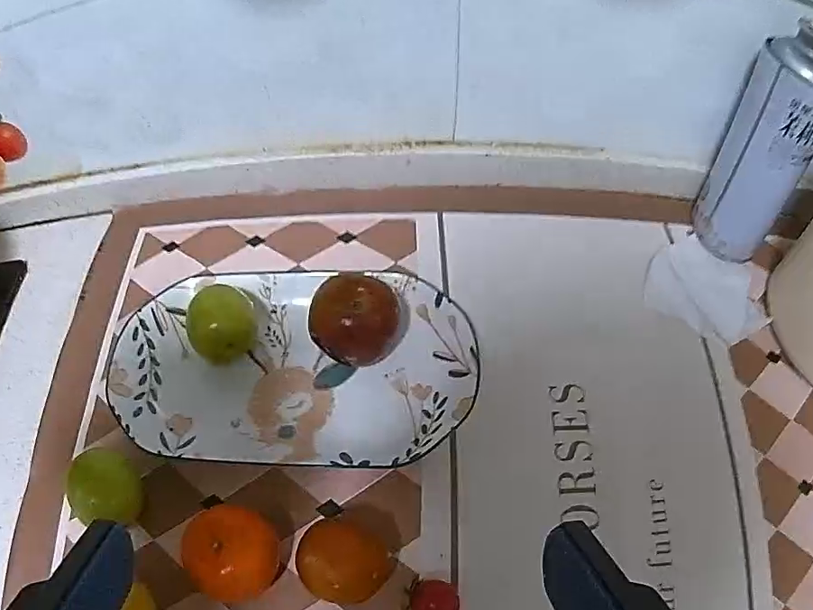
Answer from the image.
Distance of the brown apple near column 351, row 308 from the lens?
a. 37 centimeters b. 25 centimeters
a
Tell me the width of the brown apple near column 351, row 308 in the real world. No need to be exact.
6 centimeters
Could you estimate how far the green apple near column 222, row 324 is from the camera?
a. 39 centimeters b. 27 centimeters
a
